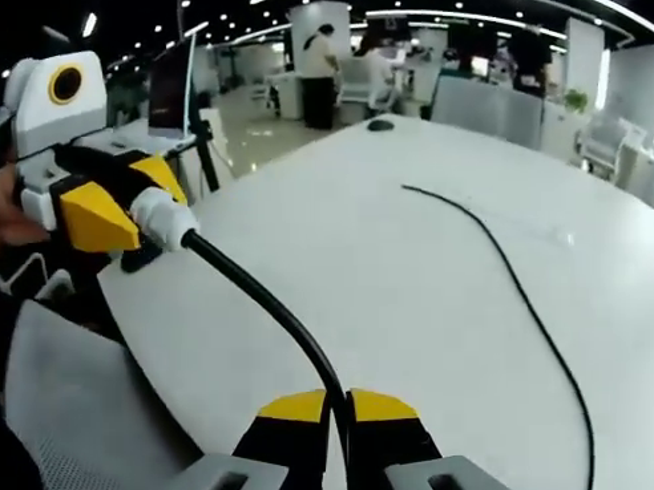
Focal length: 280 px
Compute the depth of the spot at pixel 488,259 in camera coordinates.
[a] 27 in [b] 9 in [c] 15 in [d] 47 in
c
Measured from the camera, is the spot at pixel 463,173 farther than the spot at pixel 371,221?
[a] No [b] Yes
b
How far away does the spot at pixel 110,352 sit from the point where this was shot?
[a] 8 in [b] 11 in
b
